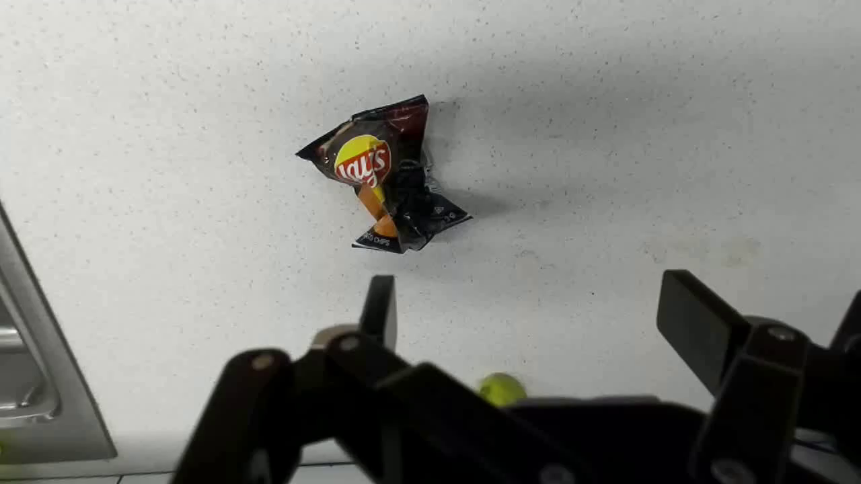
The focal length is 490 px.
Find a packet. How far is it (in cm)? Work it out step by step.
Position in the image: (368, 155)
Endpoints: (354, 114), (429, 239)
Span in pixels = √((429 − 354)² + (239 − 114)²) = 146 px
Actual span ≈ 12.8 cm
Depth = focal length × actual span ÷ span in pixels = 490 × 12.8 ÷ 146 = 43.0 cm
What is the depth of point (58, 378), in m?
0.582
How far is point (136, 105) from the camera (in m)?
0.435
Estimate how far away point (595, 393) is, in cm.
64.5
